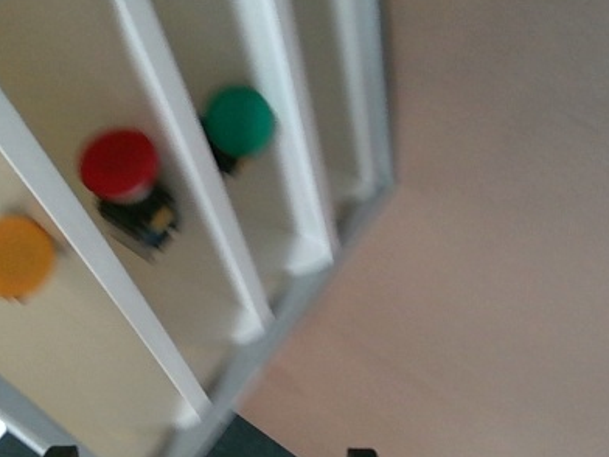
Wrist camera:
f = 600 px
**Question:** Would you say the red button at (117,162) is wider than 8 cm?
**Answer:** No

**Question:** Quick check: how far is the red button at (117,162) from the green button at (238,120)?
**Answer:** About 7.2 cm

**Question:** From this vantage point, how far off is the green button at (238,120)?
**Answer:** About 32.4 cm

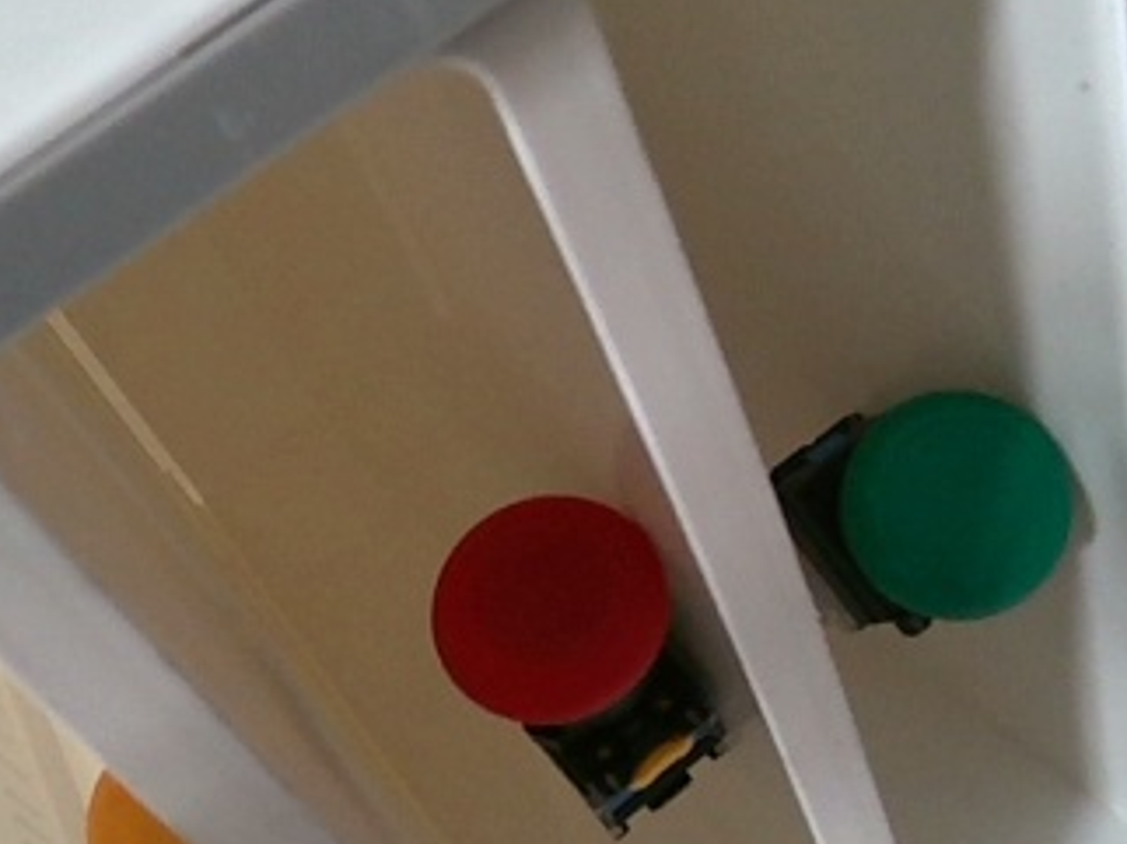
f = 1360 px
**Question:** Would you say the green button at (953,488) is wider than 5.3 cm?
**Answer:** No

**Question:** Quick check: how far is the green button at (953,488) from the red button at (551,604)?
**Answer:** About 7.2 cm

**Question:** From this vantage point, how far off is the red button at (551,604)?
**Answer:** About 21.8 cm

